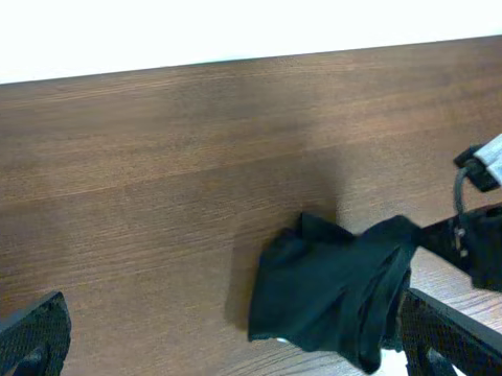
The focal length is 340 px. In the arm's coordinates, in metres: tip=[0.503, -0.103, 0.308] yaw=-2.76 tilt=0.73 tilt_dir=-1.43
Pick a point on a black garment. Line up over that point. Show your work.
Black garment: pixel (334, 275)
Going straight down, the gripper lands at: (176, 283)
Error right in the picture ≈ 0.175 m
Error up in the picture ≈ 0.011 m
Picture right, in the arm's axes = (cos(yaw), sin(yaw)) = (cos(-2.76), sin(-2.76)) = (-0.928, -0.372)
Picture up, in the arm's axes = (-sin(yaw), cos(yaw)) = (0.372, -0.928)
Move = error right * picture right + error up * picture up = 0.175 * (-0.928, -0.372) + 0.011 * (0.372, -0.928) = (-0.158, -0.075) m
Target = tip + move = (0.503, -0.103) + (-0.158, -0.075) = (0.345, -0.178) m
Distance to move = sqrt((-0.158)^2 + (-0.075)^2) = 0.175 m
Lined up to begin with (within 0.02 m)? 0.175 >= 0.02, so no
